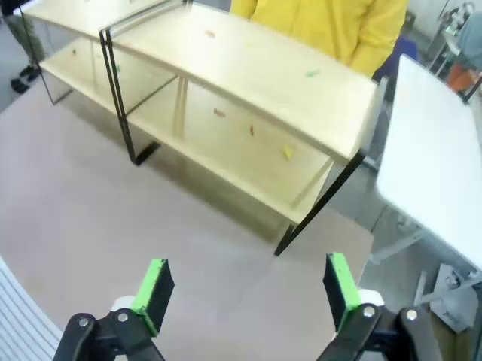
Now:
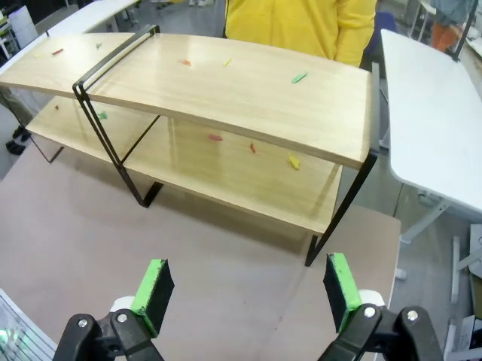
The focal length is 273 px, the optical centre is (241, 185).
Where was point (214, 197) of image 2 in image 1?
[205, 166]
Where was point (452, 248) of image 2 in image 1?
[417, 281]
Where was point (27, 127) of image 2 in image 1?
[41, 64]
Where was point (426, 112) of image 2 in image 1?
[423, 143]
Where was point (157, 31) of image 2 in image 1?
[190, 1]
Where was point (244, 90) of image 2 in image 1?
[259, 72]
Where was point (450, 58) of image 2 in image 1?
[461, 100]
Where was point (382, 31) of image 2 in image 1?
[402, 57]
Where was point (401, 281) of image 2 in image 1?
hidden
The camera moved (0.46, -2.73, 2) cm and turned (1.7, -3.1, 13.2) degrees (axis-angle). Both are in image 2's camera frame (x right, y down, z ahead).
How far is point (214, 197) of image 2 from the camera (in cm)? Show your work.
Match in image 1: (205, 166)
Lens distortion: small
Corrected for the turn = (205, 166) rotated by (-1.7, 3.1, -13.2) degrees = (217, 181)
Parallax in y = 181 − 197 = -16 px
Pixels from centre = 181 − 185 = -4 px
Depth = (focal length × move down − pixels from centre × move ahead) / parallax = (273 × (-2.73) − (-4) × 2) / (-16) = (-745.29 − (-8)) / (-16) = -737.29 / (-16) = 46.1 cm
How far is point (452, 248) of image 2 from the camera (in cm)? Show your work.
Match in image 1: (417, 281)
Lens distortion: too large to triangulate
Depth by eye ≈ 128.3 cm
